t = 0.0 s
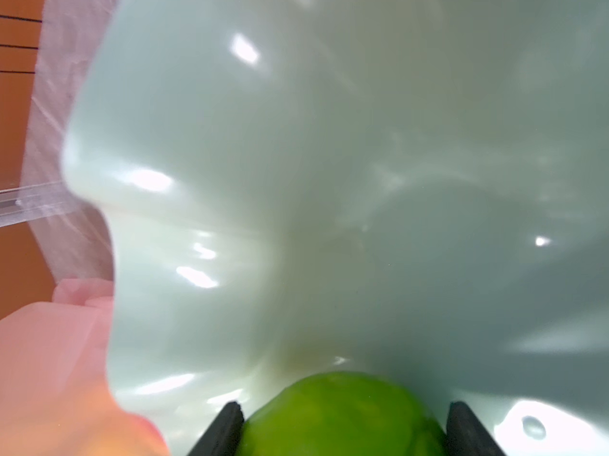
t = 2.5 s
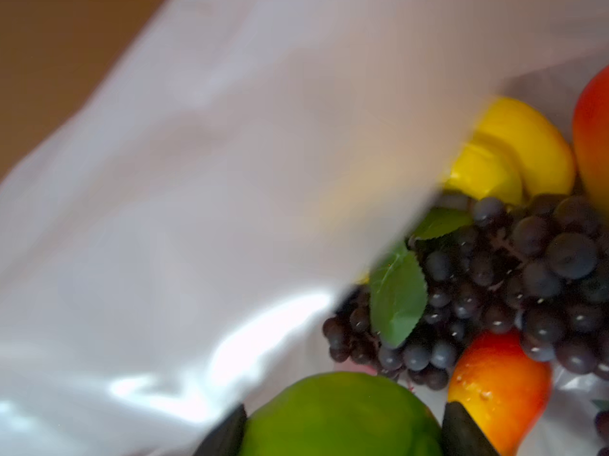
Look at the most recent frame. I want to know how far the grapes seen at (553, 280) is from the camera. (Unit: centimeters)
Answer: 13.0 cm.
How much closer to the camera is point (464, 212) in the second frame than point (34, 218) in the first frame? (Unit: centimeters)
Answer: 32.9 cm.
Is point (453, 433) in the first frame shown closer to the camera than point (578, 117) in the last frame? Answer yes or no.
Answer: Yes.
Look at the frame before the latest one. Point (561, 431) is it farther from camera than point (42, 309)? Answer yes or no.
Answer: No.
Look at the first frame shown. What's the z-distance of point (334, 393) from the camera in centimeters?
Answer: 7.4 cm.
